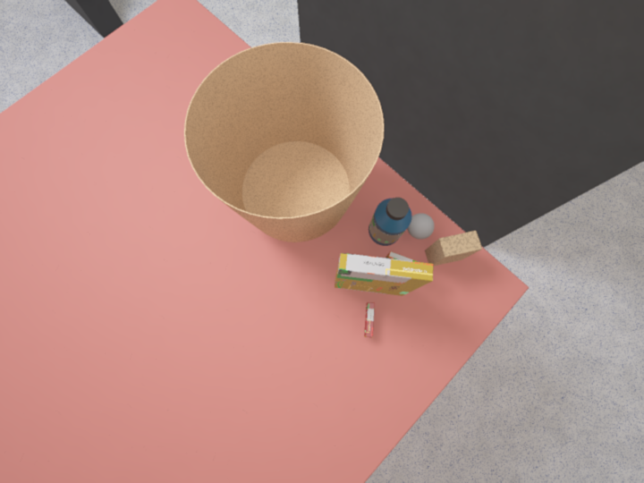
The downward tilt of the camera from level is 75 deg.
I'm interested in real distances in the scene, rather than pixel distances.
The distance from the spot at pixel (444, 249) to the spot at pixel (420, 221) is 7 centimeters.
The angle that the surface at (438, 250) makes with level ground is 89 deg.
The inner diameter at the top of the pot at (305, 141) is 24 centimeters.
